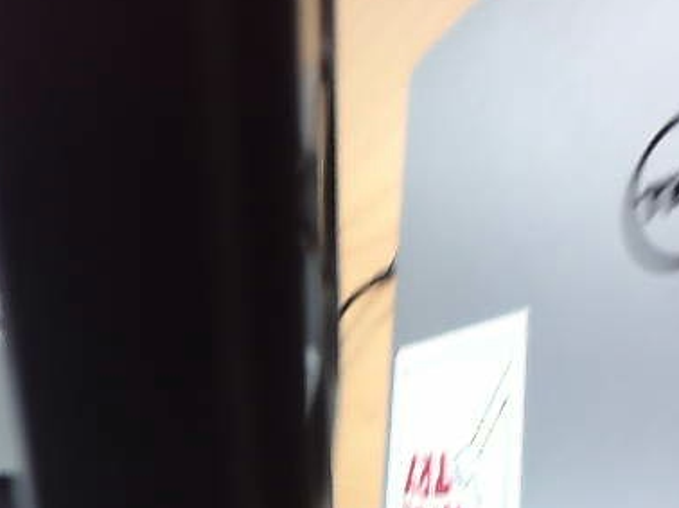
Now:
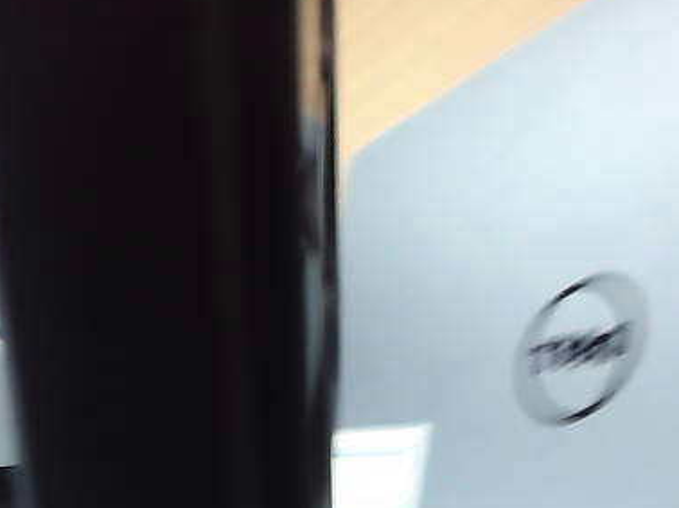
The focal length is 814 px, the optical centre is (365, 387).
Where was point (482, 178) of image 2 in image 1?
[564, 35]
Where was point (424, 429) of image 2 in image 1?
[525, 314]
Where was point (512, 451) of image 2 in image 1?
[624, 313]
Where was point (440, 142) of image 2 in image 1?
[516, 12]
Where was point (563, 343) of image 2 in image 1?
[670, 183]
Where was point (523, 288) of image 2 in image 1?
[620, 136]
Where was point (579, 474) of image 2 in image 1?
out of view
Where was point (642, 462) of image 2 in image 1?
out of view
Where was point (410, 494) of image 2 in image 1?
[517, 384]
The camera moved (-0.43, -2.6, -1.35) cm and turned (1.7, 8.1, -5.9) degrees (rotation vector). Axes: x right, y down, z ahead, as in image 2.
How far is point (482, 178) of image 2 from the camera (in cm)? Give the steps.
In image 1: (564, 35)
Lens distortion: small
Without the rotation = (564, 35) rotated by (-1.7, -8.1, 5.9) degrees = (476, 88)
Shift in y = 88 − 178 = -90 px
Pixels from centre = 88 − 387 = -299 px
Depth = (focal length × move down − pixels from centre × move ahead) / shift = (814 × (-2.6) − (-299) × (-1.35)) / (-90) = (-2116.4 − 403.65) / (-90) = -2520.05 / (-90) = 28.0 cm
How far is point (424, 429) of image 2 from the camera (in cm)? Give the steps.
In image 1: (525, 314)
Lens distortion: small
Without the rotation = (525, 314) rotated by (-1.7, -8.1, 5.9) degrees = (413, 350)
Shift in y = 350 − 429 = -79 px
Pixels from centre = 350 − 387 = -37 px
Depth = (focal length × move down − pixels from centre × move ahead) / shift = (814 × (-2.6) − (-37) × (-1.35)) / (-79) = (-2116.4 − 49.95) / (-79) = -2166.35 / (-79) = 27.4 cm
